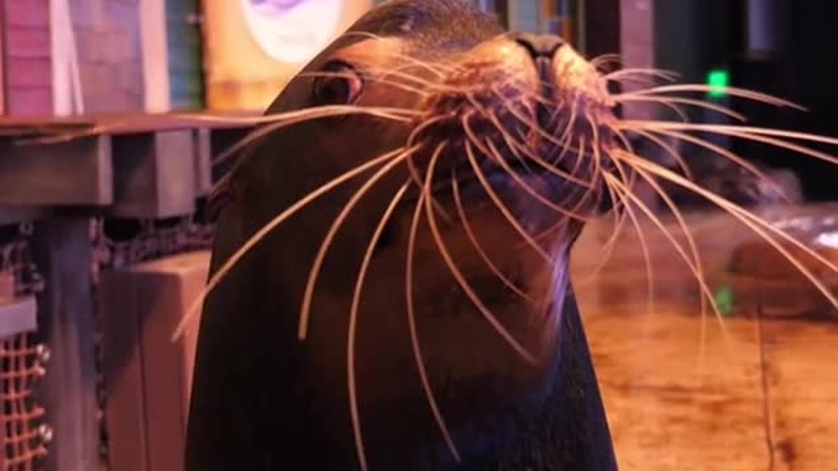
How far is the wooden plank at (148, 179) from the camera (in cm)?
208.6
